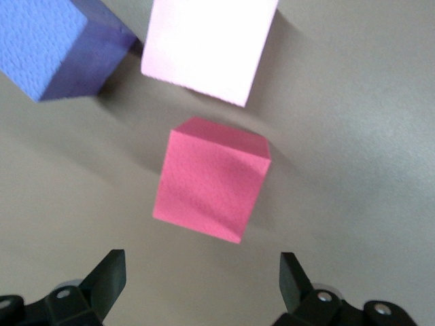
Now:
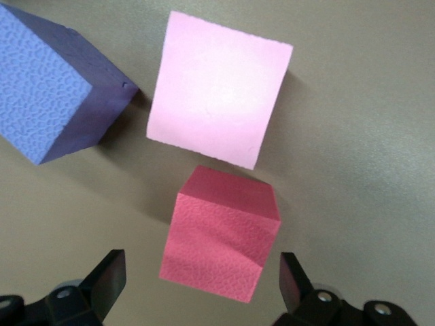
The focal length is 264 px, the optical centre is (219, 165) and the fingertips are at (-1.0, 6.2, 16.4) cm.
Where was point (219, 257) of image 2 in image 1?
[210, 195]
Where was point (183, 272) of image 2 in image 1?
[175, 211]
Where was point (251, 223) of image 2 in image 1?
[241, 162]
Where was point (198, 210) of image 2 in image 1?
[191, 148]
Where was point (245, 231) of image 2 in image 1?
[235, 170]
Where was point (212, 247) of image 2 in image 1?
[203, 186]
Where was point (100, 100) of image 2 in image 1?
[97, 39]
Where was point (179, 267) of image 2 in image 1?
[171, 206]
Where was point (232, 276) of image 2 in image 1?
[222, 215]
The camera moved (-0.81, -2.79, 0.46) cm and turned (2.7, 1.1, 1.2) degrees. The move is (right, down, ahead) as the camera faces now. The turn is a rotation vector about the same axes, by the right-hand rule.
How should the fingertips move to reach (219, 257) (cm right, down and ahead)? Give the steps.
Same point in image 1: (210, 195)
Lens distortion: small
Without the rotation = (210, 195) rotated by (-2.7, -1.1, -1.2) degrees = (206, 208)
Shift in y = 208 - 257 = -49 px
Pixels from centre = 208 - 165 = 43 px
Depth = (focal length * move down - pixels from centre * move ahead) / shift = (264 * (-2.79) - 43 * 0.46) / (-49) = (-736.56 - 19.78) / (-49) = -756.34 / (-49) = 15.4 cm
Right of the camera = (x - centre x) * depth / focal length = (219 - 219) * 15.4 / 264 = 0.0 cm
Down from the camera = (y - centre y) * depth / focal length = (257 - 165) * 15.4 / 264 = 5.4 cm
From the fingertips = (right, down, depth) - fingertips = (0.0, 5.4, 15.4) - (-1.0, 6.2, 16.4) = (1.0, -0.8, -1.0) cm
Between the fingers? yes
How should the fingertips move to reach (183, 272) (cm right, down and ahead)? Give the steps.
Same point in image 1: (175, 211)
Lens distortion: small
Without the rotation = (175, 211) rotated by (-2.7, -1.1, -1.2) degrees = (170, 225)
Shift in y = 225 - 272 = -47 px
Pixels from centre = 225 - 165 = 60 px
Depth = (focal length * move down - pixels from centre * move ahead) / shift = (264 * (-2.79) - 60 * 0.46) / (-47) = (-736.56 - 27.6) / (-47) = -764.16 / (-47) = 16.3 cm
Right of the camera = (x - centre x) * depth / focal length = (183 - 219) * 16.3 / 264 = -2.2 cm
Down from the camera = (y - centre y) * depth / focal length = (272 - 165) * 16.3 / 264 = 6.6 cm
From the fingertips = (right, down, depth) - fingertips = (-2.2, 6.6, 16.3) - (-1.0, 6.2, 16.4) = (-1.2, 0.4, -0.1) cm
Between the fingers? yes
